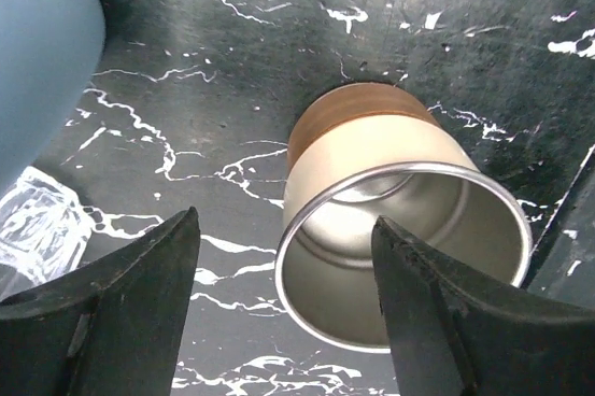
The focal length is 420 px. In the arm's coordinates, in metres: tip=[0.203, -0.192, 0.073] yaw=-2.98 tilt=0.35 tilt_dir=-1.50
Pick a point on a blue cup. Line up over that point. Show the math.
Blue cup: at (27, 12)
Where the gripper would land: (282, 222)
Gap right in the image ≈ -0.066 m
Gap up in the image ≈ 0.073 m
Image right, in the arm's axes = (cos(yaw), sin(yaw)) = (cos(-2.98), sin(-2.98)) = (-0.987, -0.161)
Image up, in the arm's axes = (-sin(yaw), cos(yaw)) = (0.161, -0.987)
Move = gap right × image right + gap up × image up = -0.066 × (-0.987, -0.161) + 0.073 × (0.161, -0.987) = (0.077, -0.061) m
Goal = tip + move = (0.203, -0.192) + (0.077, -0.061) = (0.280, -0.253) m
Distance to move = √(0.077² + (-0.061)²) = 0.098 m
Lined up already (within 0.02 m)? 0.098 ≥ 0.02, so no
